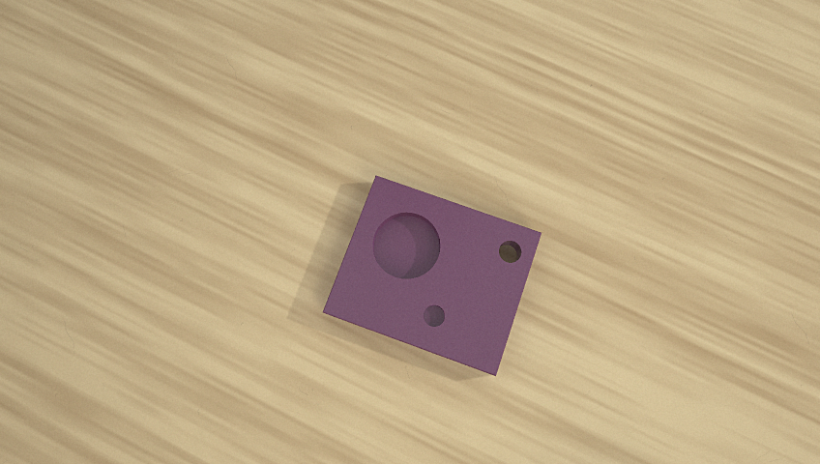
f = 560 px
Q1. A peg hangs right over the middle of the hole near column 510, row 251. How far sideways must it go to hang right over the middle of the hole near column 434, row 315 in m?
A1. 0.047 m

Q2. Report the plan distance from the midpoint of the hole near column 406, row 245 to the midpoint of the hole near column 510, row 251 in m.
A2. 0.049 m

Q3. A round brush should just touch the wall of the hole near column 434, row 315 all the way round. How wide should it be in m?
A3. 0.010 m

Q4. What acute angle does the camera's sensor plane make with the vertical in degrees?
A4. 78°

